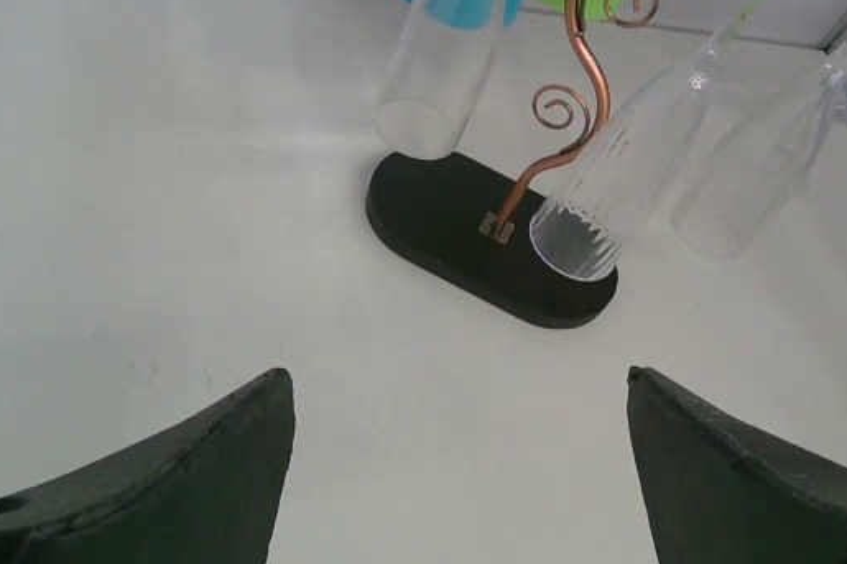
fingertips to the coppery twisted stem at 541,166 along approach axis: 28.3 cm
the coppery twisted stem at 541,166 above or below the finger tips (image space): above
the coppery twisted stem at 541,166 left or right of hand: right
